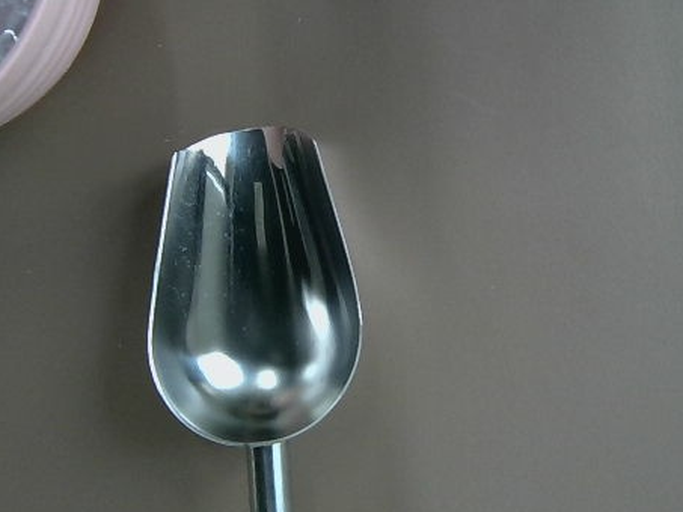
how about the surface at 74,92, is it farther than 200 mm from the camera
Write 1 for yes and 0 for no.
1
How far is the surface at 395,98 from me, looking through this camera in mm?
336
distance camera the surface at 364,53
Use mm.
337
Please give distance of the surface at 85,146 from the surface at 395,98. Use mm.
160
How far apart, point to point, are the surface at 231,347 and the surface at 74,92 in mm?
154
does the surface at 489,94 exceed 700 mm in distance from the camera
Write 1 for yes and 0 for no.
0
